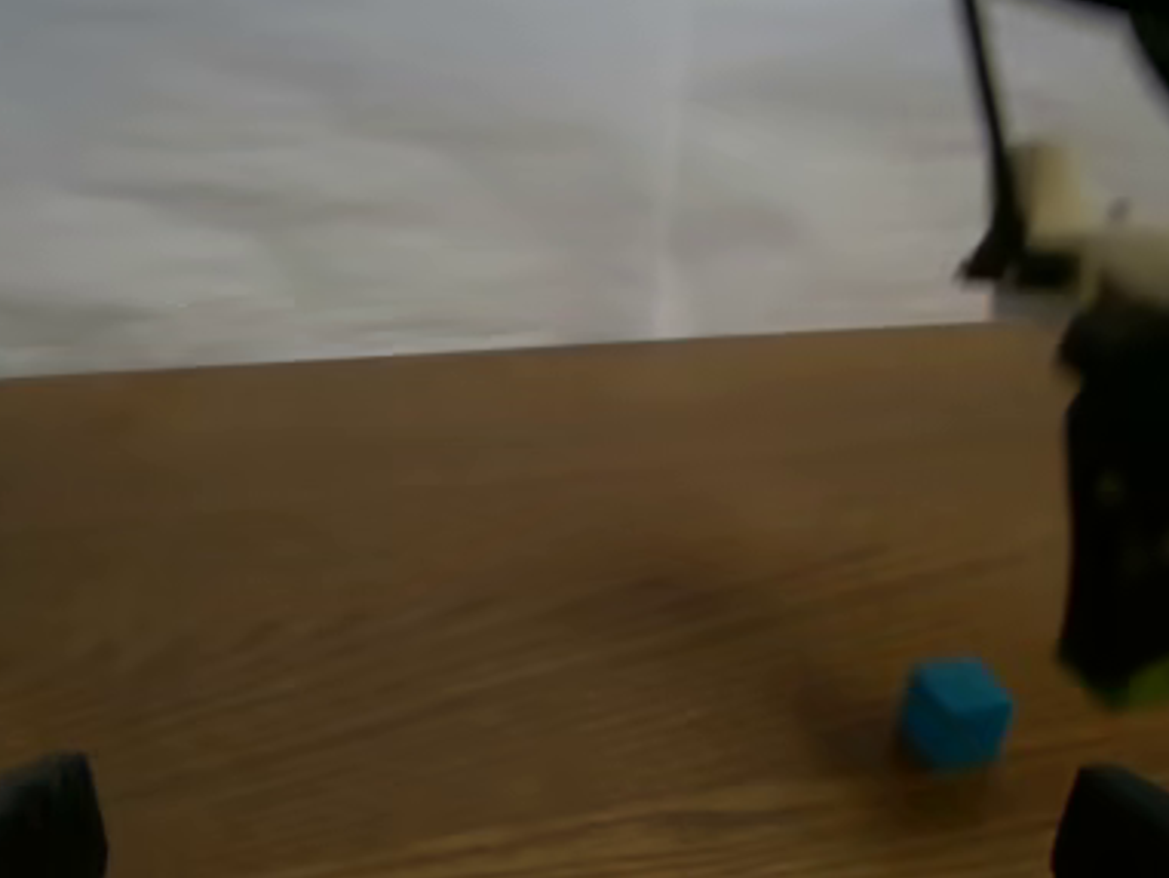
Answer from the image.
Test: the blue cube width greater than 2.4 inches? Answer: No
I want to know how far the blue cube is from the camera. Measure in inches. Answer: 13.6 inches
